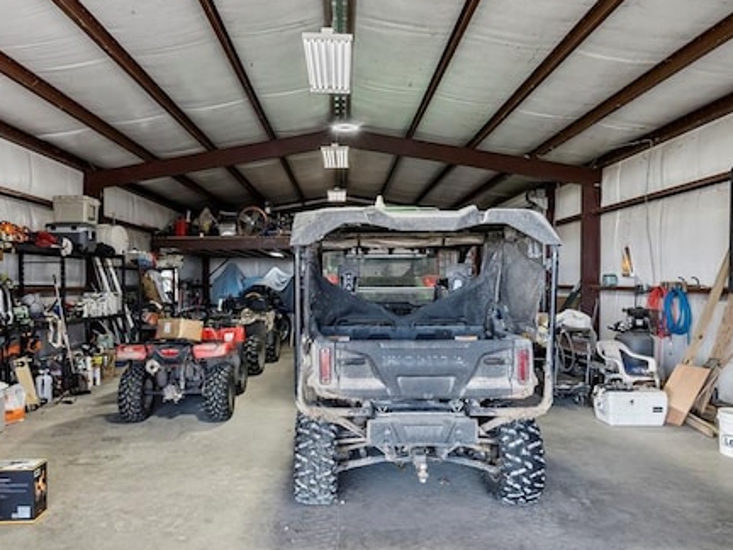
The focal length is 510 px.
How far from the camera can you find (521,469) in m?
3.37

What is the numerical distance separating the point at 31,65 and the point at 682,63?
632cm

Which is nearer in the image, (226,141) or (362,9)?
(362,9)

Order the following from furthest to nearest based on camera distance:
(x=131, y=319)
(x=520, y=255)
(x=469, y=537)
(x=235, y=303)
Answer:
1. (x=235, y=303)
2. (x=131, y=319)
3. (x=520, y=255)
4. (x=469, y=537)

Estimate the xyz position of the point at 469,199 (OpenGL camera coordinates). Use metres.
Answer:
(2.63, 1.95, -13.49)

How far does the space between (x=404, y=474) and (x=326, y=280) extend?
1.84m

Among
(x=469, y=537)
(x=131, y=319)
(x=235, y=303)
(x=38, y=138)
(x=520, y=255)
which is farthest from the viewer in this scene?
(x=235, y=303)

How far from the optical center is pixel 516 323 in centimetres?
436

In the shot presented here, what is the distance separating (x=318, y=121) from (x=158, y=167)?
9.41 feet

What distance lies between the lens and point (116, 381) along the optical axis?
7.39 metres

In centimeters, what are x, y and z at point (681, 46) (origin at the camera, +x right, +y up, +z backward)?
(287, 209, -492)

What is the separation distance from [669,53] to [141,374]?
20.2 ft

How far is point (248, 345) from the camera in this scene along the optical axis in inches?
311

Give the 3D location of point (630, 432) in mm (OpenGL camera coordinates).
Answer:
(2629, -1578, -5261)

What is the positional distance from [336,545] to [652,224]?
6.59m

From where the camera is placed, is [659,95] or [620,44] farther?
[659,95]

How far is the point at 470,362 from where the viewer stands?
10.5 ft

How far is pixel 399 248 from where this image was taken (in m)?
4.76

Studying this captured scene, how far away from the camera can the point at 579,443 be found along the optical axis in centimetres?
480

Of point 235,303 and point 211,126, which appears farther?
point 235,303

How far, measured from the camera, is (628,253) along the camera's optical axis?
7989mm

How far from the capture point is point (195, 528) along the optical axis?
2977 mm

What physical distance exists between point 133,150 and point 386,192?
24.7 ft
